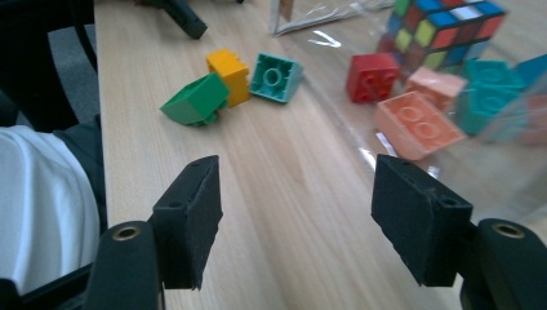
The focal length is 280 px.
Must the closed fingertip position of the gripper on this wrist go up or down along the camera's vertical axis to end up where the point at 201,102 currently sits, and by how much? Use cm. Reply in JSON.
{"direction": "up", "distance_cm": 4.2}

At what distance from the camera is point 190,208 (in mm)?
70

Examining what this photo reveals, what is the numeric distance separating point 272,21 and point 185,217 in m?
0.254

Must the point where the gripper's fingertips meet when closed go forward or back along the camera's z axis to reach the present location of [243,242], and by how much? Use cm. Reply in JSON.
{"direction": "forward", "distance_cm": 5.2}

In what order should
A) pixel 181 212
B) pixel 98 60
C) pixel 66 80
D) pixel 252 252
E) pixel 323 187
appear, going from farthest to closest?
pixel 66 80, pixel 98 60, pixel 323 187, pixel 252 252, pixel 181 212

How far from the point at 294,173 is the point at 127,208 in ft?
0.363

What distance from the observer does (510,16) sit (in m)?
0.296

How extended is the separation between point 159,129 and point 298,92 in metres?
0.116

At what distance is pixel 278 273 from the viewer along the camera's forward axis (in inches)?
6.05

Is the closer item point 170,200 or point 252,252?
point 170,200

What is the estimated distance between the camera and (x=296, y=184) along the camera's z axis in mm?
186

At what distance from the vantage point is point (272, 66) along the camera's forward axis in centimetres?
22.5

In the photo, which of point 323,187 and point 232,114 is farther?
point 232,114

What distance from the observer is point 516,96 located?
0.637 ft

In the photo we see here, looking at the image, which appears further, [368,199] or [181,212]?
[368,199]

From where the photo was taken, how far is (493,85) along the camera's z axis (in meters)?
0.202

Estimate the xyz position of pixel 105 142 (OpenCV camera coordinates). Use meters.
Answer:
(-0.126, -0.009, 0.210)

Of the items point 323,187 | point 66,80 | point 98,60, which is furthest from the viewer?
point 66,80

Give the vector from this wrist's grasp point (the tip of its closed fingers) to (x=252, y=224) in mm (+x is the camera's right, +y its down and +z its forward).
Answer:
(-22, 35, 58)

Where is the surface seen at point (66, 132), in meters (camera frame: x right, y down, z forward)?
(-0.233, -0.026, 0.314)

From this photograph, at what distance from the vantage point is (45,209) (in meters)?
0.203

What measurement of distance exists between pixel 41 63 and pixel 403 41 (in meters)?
0.473

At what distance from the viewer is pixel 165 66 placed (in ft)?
0.860

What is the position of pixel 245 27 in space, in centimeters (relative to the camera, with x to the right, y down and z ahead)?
(-2.9, -13.6, 29.9)

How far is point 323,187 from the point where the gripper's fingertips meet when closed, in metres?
0.076

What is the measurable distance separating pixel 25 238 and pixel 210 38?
0.227m

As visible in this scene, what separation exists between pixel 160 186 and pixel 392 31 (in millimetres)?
219
